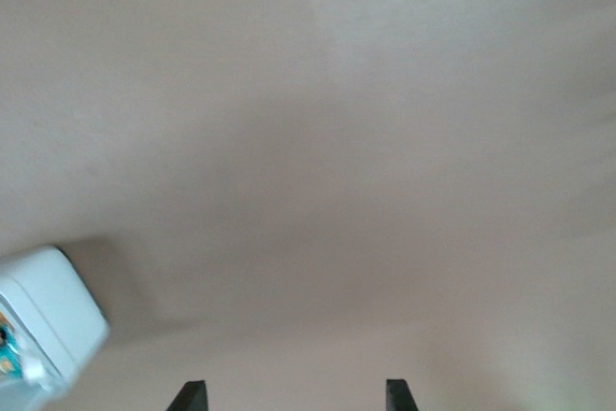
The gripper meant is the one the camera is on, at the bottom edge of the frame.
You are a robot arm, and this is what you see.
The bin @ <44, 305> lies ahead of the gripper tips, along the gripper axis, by 12.2 in.
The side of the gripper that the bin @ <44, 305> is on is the left.
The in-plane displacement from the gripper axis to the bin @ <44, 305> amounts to 12.1 in left and 1.8 in down.
